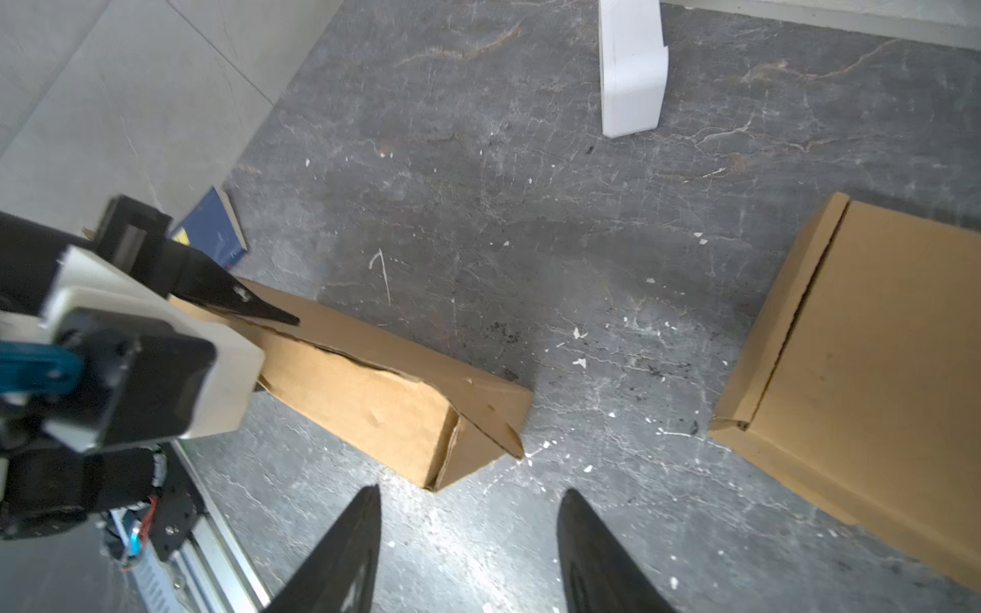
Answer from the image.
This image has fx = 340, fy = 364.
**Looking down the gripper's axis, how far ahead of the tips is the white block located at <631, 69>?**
26.2 centimetres

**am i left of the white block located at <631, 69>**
yep

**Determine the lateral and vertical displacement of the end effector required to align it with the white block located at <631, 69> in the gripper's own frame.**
right by 13.4 centimetres and up by 12.3 centimetres

